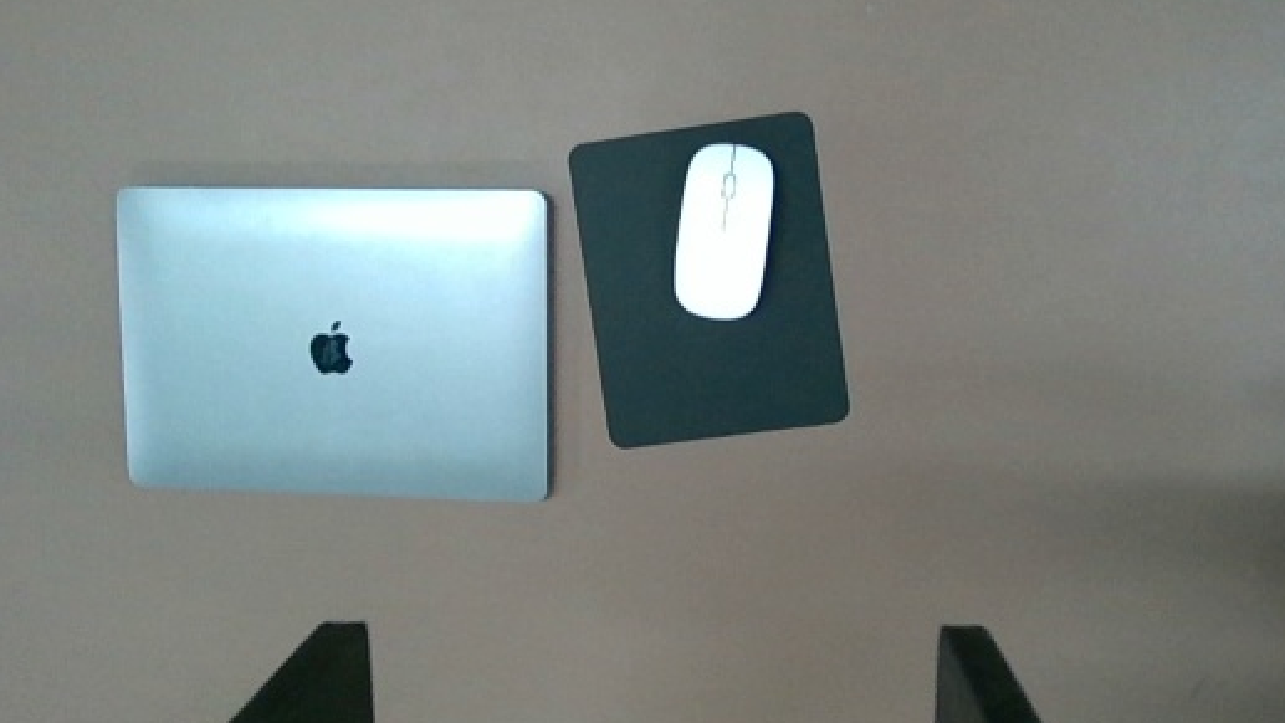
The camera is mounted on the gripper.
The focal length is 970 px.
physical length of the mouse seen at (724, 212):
11 centimetres.
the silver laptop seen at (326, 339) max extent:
30 centimetres.
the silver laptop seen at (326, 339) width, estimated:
21 centimetres.
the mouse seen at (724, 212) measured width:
6 centimetres.
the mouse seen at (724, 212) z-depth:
62 centimetres.
